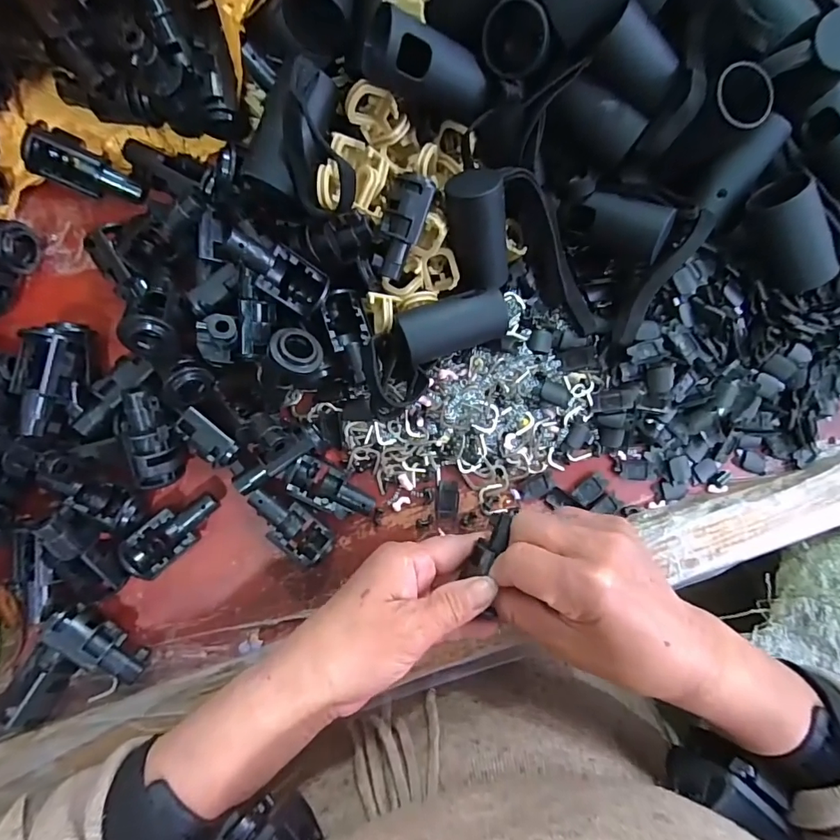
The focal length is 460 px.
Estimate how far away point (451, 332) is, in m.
0.253
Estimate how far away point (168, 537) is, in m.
0.244
